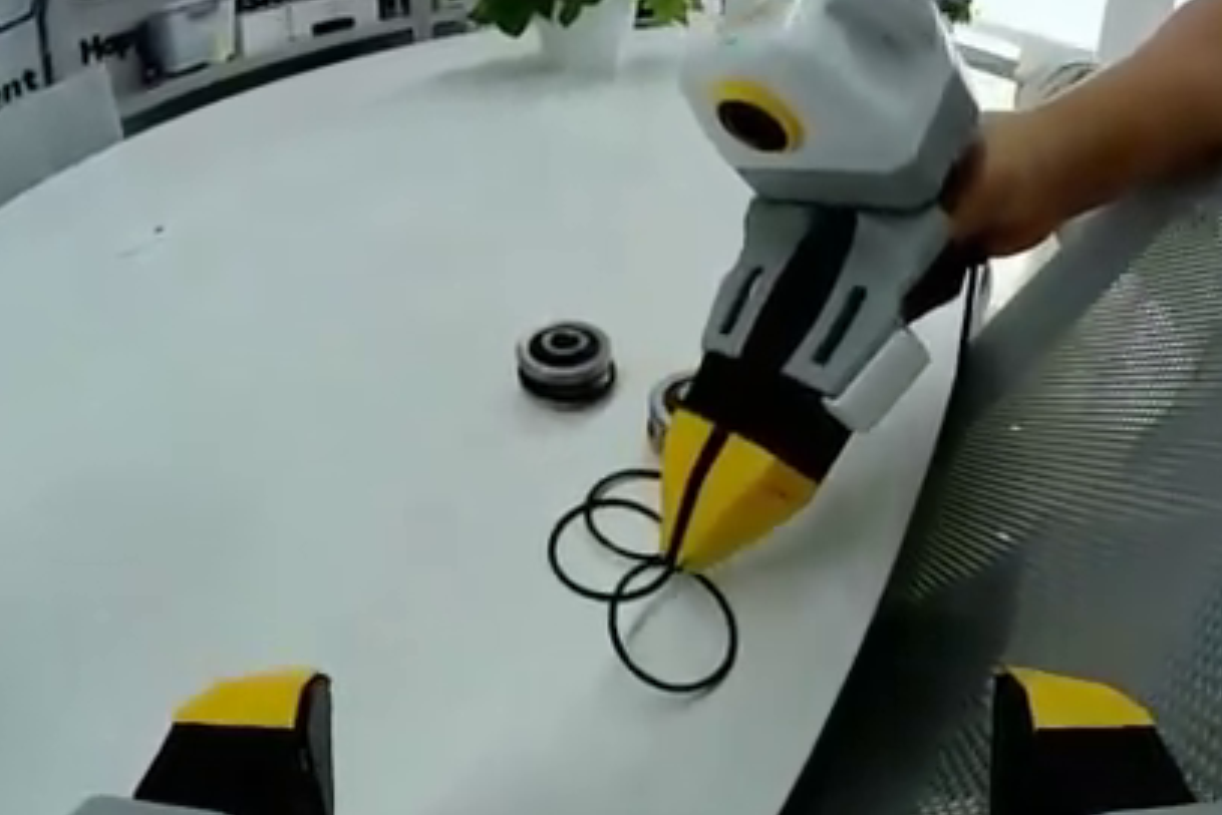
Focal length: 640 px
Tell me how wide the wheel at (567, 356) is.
4.1 centimeters.
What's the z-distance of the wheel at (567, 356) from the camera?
26.4 centimeters.
